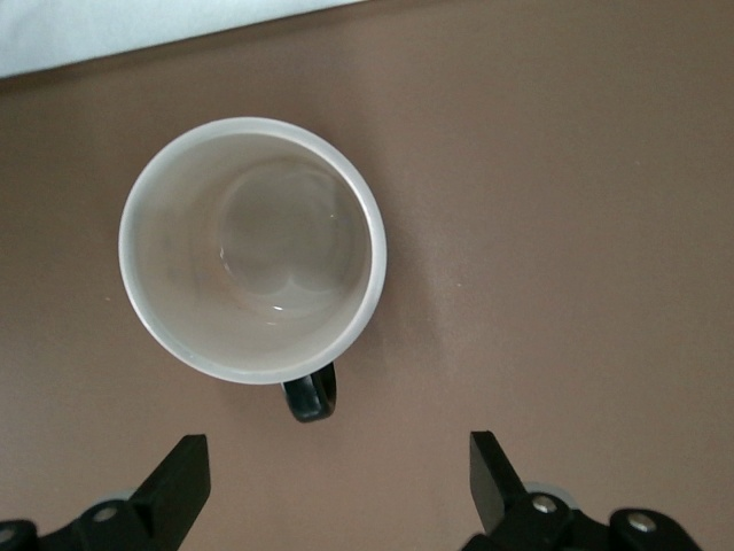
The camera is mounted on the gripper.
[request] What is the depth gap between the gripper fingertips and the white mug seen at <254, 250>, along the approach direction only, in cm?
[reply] approx. 8.8 cm
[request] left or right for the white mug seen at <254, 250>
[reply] left
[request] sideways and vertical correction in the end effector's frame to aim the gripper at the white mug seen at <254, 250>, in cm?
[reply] left 5.2 cm, up 6.5 cm
